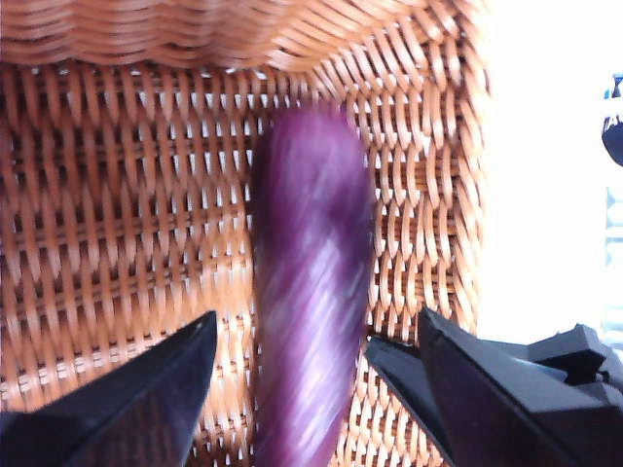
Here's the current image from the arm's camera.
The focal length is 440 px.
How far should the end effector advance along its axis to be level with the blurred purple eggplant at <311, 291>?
3.0 cm
